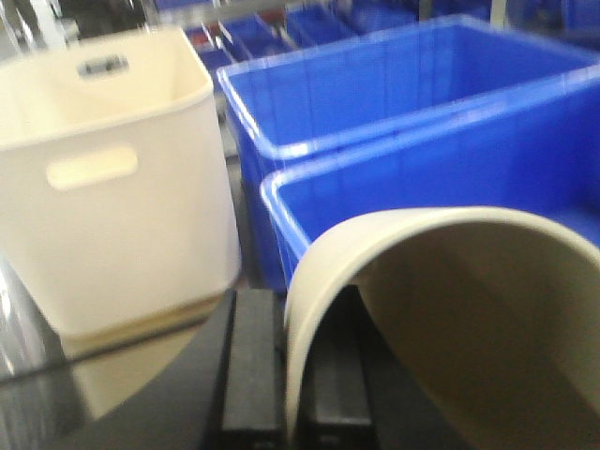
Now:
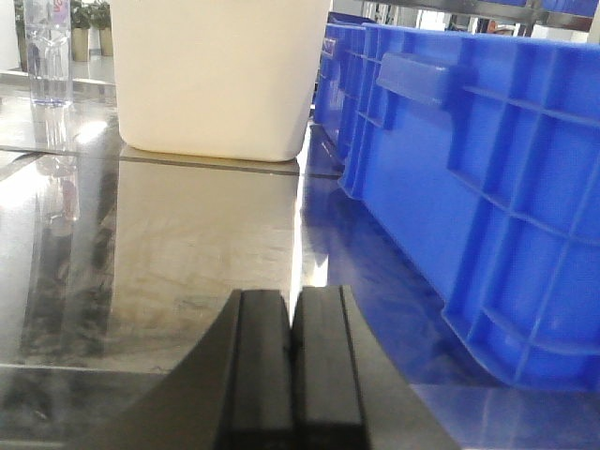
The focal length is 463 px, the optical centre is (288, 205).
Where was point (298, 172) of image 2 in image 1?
hidden
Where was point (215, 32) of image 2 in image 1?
[109, 219]
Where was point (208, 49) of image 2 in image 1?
[109, 235]
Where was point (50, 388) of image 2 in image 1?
out of view
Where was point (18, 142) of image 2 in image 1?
out of view
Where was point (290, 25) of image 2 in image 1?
[184, 182]
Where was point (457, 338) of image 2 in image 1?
out of view
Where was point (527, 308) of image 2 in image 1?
out of view
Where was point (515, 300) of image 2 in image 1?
out of view
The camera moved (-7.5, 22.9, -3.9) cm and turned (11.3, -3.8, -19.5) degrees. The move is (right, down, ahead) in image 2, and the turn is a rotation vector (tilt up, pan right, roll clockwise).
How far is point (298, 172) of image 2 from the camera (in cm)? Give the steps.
In image 1: hidden, so can't triangulate
Estimated depth ≈ 54.3 cm
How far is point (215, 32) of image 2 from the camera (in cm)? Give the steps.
In image 1: (109, 219)
Lens distortion: small
Without the rotation = (109, 219) rotated by (-11.3, 3.8, 19.5) degrees = (131, 253)
Parallax in y = 253 - 32 = 221 px
Pixels from centre = 253 - 205 = 48 px
Depth = (focal length · move down - pixels from centre · move ahead) / parallax = (463 · 22.9 - 48 · (-3.9)) / 221 = (10602.7 - (-187.2)) / 221 = 10789.9 / 221 = 48.8 cm
